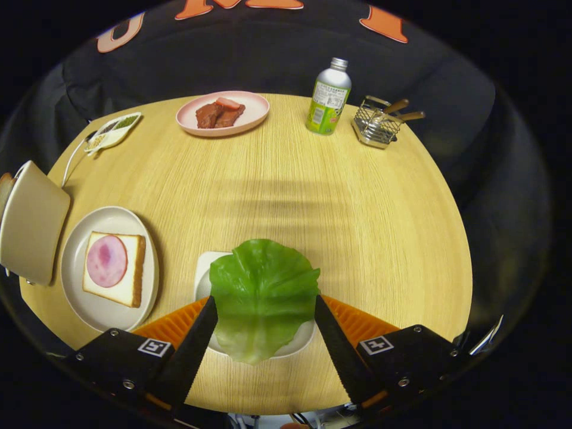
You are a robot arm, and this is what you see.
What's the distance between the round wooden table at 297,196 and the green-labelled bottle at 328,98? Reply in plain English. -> It's about 215 mm.
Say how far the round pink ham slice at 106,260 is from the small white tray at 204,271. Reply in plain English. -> I get 144 mm.
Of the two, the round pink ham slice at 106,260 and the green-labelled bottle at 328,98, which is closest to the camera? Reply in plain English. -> Should be the round pink ham slice.
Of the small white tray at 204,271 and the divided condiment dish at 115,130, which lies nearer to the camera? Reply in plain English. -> The small white tray is in front.
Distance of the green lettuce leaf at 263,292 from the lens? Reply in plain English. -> 154 mm from the camera.
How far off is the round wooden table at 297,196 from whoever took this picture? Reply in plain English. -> It's 283 mm away.
